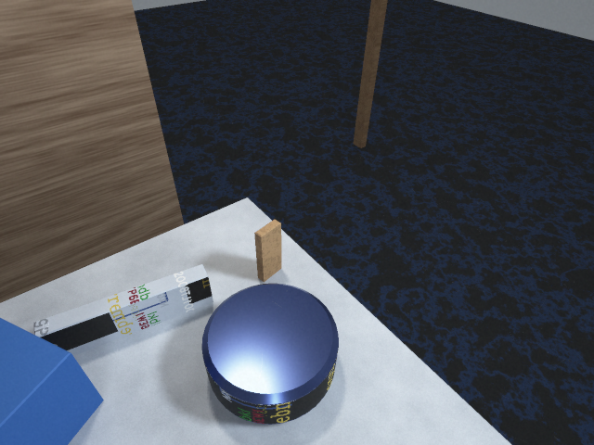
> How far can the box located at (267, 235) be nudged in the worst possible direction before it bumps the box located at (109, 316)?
4.0 cm
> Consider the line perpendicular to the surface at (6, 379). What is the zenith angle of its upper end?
0 deg
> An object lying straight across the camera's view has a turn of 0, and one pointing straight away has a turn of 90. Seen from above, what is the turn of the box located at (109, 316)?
28 deg
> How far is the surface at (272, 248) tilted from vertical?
0 deg
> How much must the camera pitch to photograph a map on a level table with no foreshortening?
48 deg
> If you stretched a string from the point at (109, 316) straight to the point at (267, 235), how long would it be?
11.9 cm
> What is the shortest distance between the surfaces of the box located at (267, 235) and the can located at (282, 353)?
2.6 cm
